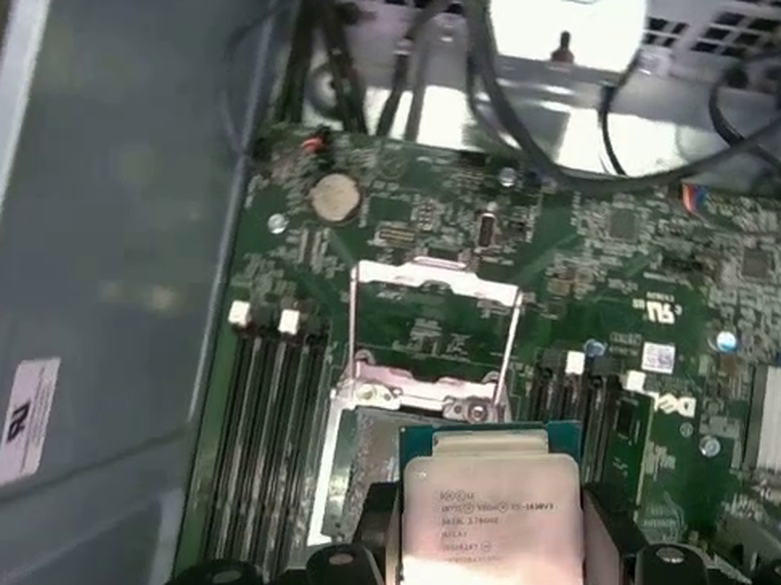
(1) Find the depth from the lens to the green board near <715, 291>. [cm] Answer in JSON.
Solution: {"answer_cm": 27.0}
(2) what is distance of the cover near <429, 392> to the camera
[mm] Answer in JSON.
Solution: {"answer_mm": 261}
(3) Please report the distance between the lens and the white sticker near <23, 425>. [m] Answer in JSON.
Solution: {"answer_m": 0.159}
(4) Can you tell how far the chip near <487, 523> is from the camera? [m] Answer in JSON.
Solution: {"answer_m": 0.151}
